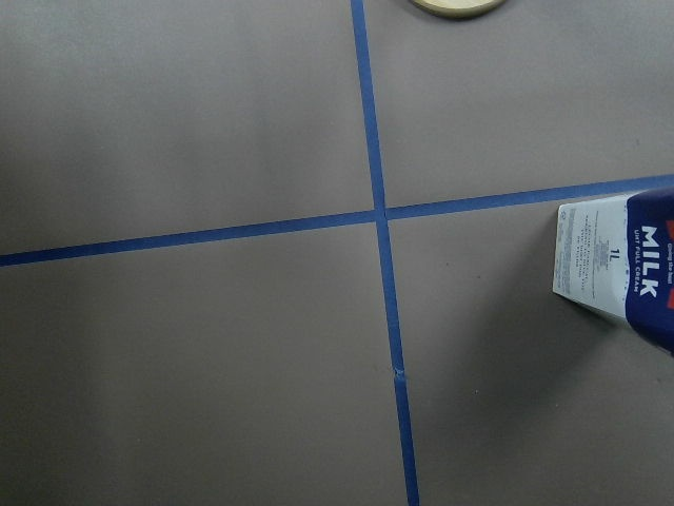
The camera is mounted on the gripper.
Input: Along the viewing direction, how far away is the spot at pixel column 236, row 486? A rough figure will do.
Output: About 42 cm
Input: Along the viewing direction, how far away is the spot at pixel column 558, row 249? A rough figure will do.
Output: About 38 cm
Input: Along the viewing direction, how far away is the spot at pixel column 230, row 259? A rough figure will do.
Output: About 41 cm
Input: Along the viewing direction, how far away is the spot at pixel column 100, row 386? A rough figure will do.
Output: About 43 cm
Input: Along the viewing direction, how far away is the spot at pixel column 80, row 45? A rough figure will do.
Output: About 41 cm
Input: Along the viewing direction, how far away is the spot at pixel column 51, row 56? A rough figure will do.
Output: About 41 cm
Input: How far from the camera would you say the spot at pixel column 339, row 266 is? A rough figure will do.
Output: About 40 cm
